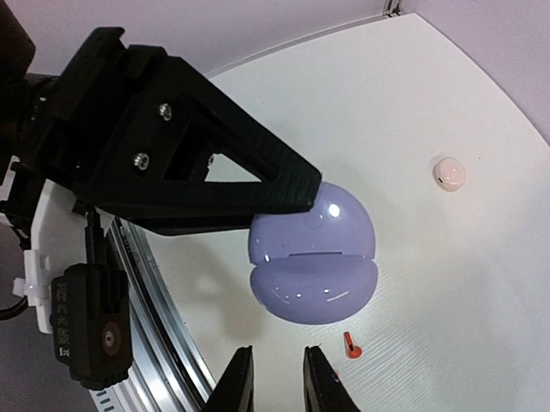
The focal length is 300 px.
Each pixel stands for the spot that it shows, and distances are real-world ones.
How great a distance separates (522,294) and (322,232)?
42.0 centimetres

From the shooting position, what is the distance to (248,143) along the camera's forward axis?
0.11 metres

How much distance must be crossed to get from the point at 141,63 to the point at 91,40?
0.02m

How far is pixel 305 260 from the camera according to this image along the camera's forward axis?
0.336ft

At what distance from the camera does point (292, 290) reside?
95 millimetres

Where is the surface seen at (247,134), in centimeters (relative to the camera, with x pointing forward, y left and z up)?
(10.6, 1.0, 2.6)

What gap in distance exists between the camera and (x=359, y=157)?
0.41 meters

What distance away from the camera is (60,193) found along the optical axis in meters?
0.11

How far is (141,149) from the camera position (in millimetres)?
100

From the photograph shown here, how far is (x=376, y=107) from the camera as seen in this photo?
1.453 ft

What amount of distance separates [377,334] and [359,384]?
0.205 ft

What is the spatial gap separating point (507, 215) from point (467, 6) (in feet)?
1.39

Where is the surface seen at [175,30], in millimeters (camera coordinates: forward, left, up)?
(426, 166, 292)

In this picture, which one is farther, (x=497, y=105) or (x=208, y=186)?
(x=497, y=105)

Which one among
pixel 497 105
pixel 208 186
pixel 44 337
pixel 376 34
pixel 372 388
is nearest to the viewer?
pixel 208 186

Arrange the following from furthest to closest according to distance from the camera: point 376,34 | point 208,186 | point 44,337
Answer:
1. point 376,34
2. point 44,337
3. point 208,186

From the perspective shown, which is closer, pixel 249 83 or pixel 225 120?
pixel 225 120

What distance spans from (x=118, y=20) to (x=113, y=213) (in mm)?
415

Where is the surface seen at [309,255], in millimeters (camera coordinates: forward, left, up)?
(104, -12, -17)

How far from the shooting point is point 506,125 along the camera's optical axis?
0.43 meters

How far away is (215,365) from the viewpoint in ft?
1.02

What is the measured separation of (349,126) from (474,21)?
389mm

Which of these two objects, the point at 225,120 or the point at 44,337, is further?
the point at 44,337
